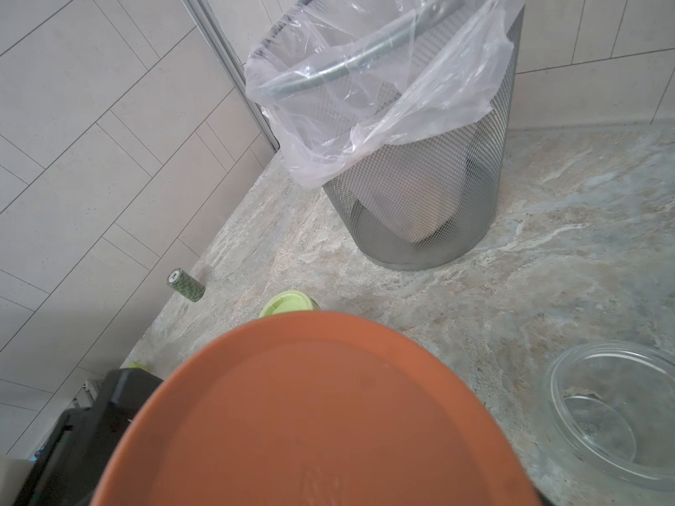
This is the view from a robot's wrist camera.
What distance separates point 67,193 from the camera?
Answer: 0.507 meters or so.
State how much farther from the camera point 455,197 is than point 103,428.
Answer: Roughly 0.243 meters farther from the camera.
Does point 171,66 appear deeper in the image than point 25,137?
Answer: Yes.
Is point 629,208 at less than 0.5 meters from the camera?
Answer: Yes.
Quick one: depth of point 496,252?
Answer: It's roughly 0.396 meters from the lens.
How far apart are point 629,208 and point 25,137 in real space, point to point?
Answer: About 0.899 meters.
